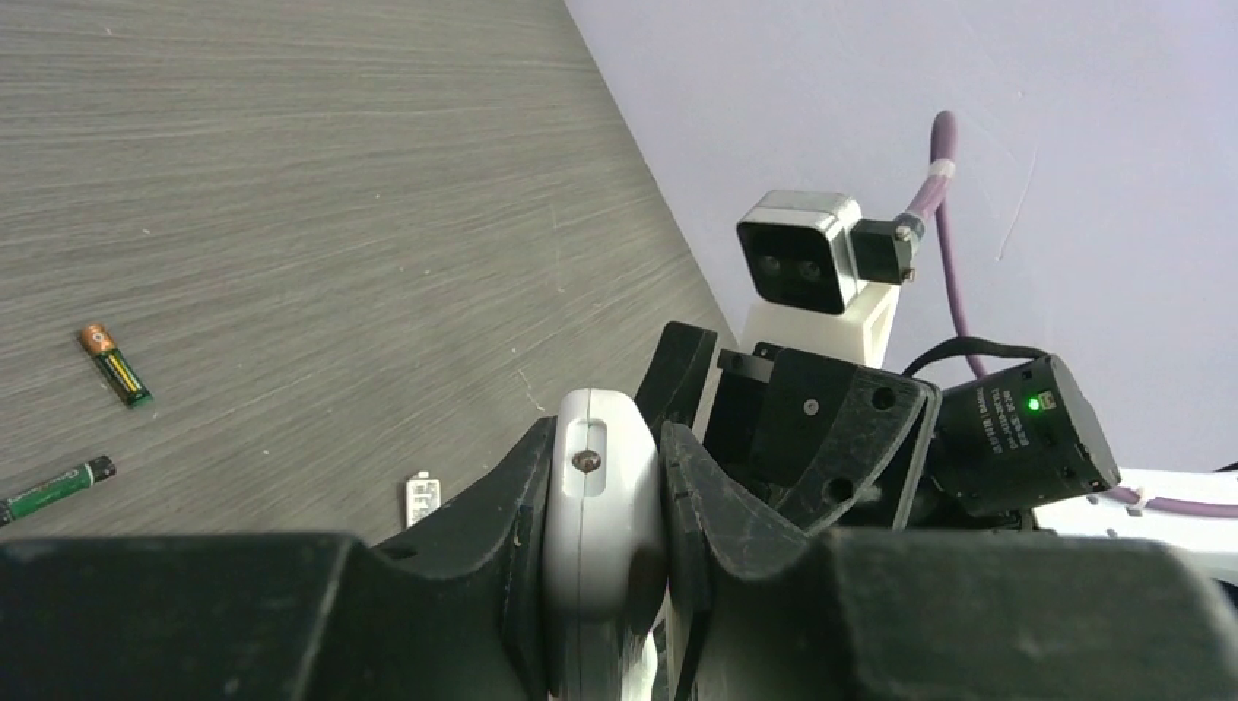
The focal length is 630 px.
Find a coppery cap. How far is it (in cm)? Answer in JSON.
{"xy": [114, 364], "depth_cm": 29.4}
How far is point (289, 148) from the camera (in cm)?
41.6
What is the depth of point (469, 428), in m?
0.448
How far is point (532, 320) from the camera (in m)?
0.539
